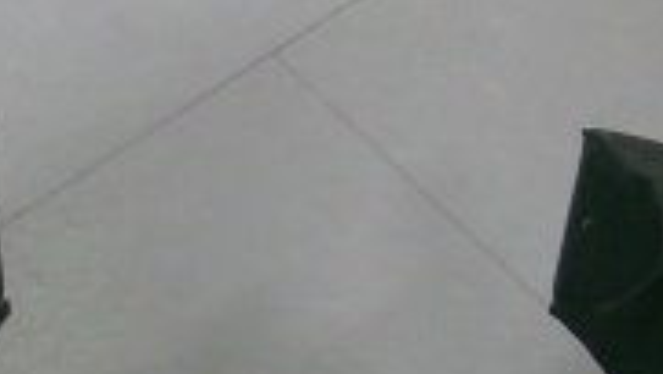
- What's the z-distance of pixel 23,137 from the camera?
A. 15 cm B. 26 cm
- A. 15 cm
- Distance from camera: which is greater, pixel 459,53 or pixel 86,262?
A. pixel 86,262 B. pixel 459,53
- B. pixel 459,53
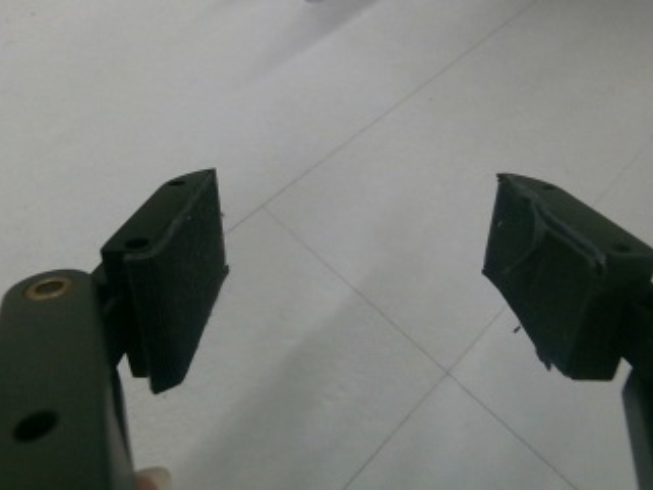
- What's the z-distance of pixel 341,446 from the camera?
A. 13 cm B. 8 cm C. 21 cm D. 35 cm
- A. 13 cm
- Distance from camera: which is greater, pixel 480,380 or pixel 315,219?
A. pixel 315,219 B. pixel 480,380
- A. pixel 315,219
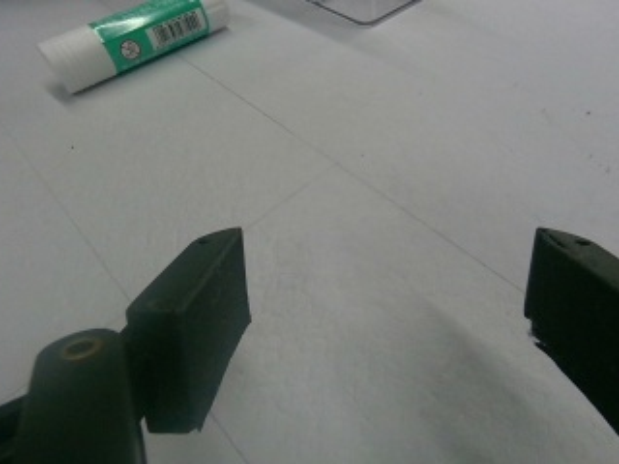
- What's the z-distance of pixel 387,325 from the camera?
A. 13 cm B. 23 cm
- A. 13 cm
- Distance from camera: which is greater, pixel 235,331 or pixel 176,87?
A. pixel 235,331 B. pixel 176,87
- B. pixel 176,87
